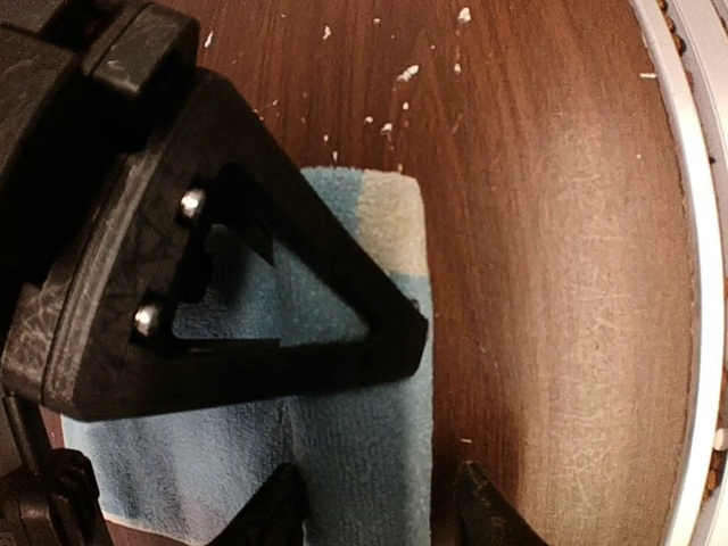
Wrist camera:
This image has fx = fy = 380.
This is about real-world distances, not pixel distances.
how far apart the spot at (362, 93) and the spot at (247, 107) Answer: around 2.8 inches
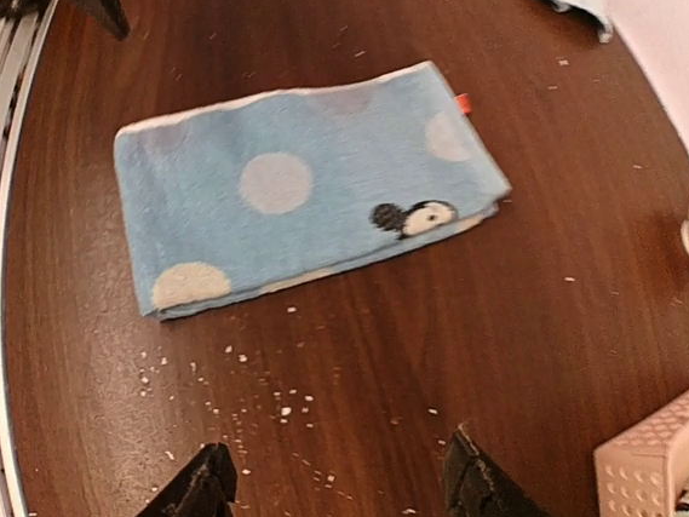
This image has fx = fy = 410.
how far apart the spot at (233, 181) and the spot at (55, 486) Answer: around 9.1 inches
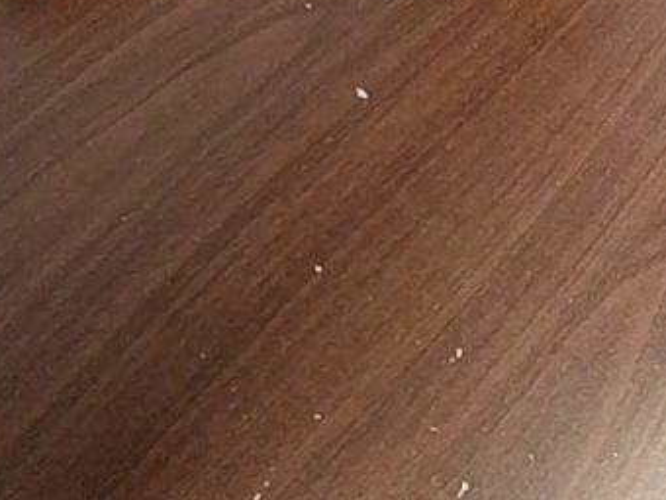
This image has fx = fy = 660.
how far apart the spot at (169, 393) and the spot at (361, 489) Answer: around 2.9 inches
